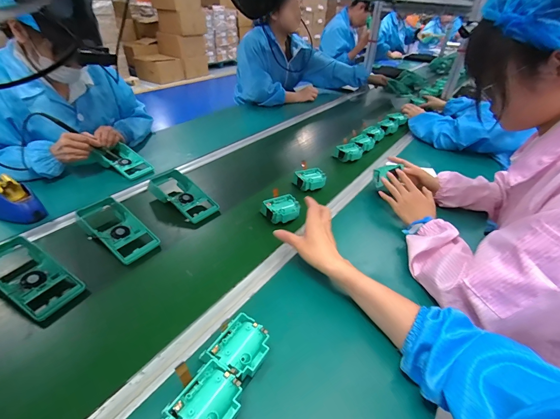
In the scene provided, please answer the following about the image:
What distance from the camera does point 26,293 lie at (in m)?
0.477

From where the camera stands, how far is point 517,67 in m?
0.421

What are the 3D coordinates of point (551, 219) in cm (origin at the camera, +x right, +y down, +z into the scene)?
(34.9, 1.3, 37.5)

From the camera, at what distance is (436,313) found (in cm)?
39.4

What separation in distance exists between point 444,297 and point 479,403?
19.7cm

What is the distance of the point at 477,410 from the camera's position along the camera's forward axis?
0.977 feet

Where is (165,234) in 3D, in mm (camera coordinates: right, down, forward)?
(-245, 53, 627)

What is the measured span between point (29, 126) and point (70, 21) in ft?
1.107

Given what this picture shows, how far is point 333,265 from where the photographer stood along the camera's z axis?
1.584ft

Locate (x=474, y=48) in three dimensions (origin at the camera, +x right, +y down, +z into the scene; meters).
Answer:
(0.322, -0.267, 0.482)

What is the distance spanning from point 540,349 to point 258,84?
1317mm

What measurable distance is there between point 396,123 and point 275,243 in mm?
909

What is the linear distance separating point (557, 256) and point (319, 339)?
33.5 centimetres

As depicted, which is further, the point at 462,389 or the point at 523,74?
the point at 523,74

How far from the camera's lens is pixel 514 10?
395mm

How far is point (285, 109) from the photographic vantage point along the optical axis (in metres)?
1.511

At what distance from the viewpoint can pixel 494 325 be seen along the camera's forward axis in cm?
43.3

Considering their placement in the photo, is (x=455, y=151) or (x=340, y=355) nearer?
(x=340, y=355)

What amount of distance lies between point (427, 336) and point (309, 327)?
171mm

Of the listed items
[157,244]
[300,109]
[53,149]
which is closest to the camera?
[157,244]

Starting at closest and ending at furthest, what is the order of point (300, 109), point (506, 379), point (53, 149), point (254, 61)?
1. point (506, 379)
2. point (53, 149)
3. point (254, 61)
4. point (300, 109)

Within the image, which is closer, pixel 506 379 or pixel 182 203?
pixel 506 379

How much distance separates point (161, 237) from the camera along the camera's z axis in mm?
618
